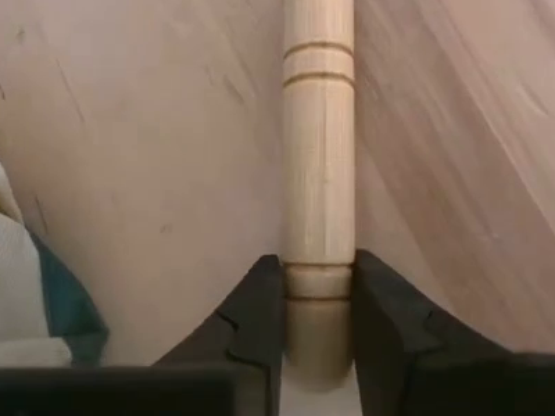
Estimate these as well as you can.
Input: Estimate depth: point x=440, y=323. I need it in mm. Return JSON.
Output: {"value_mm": 72}
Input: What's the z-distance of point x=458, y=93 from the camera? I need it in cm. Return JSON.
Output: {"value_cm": 10.4}
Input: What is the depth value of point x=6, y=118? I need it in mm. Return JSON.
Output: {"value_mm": 130}
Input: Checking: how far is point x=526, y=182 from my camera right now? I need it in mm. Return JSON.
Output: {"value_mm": 101}
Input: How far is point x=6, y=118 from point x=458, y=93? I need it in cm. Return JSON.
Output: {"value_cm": 12.5}
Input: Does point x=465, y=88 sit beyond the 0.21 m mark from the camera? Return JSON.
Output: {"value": false}
